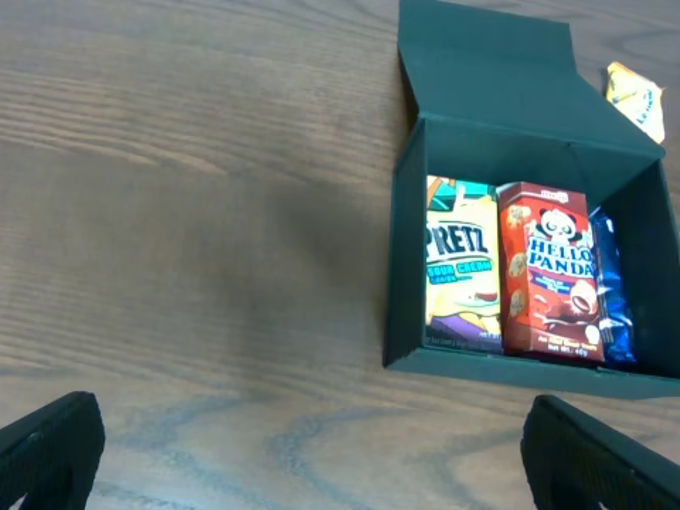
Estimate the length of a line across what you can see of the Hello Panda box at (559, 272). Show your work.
Real span ≈ 6.8 cm
Edge pixels: (504, 274), (594, 271)
Apparent span = √((594 − 504)² + (274 − 271)²) = 90 px
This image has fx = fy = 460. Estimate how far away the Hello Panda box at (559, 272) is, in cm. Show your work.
Distance = focal length × real span / apparent span = 460 × 6.8 / 90 = 34.8 cm
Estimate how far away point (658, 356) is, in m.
0.337
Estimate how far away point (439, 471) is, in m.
0.329
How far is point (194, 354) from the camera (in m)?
0.343
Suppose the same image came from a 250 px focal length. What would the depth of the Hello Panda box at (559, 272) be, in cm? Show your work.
Distance = focal length × real span / apparent span = 250 × 6.8 / 90 = 18.9 cm
